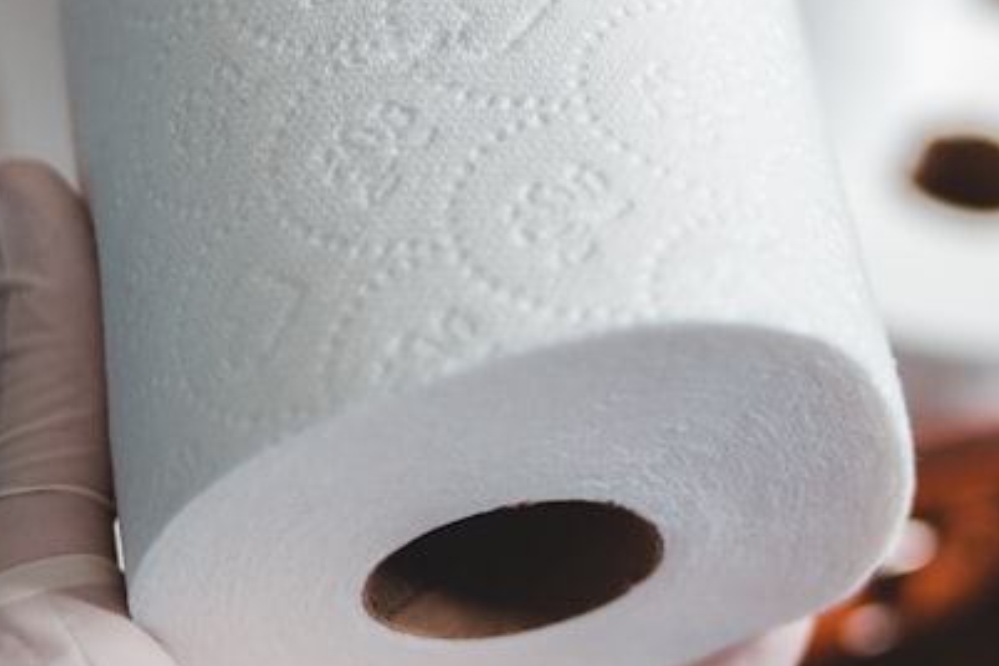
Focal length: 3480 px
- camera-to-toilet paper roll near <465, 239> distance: 17.5 in
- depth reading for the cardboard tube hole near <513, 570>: 20.4 in
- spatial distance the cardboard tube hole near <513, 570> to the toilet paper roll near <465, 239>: 3.5 in
